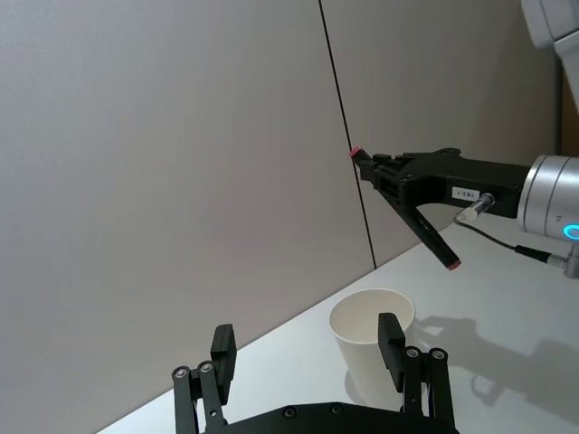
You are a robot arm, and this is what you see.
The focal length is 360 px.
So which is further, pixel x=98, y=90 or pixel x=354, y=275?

Pixel x=354, y=275.

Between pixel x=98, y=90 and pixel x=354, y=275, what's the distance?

461 mm.

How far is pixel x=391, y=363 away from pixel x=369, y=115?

466 mm.

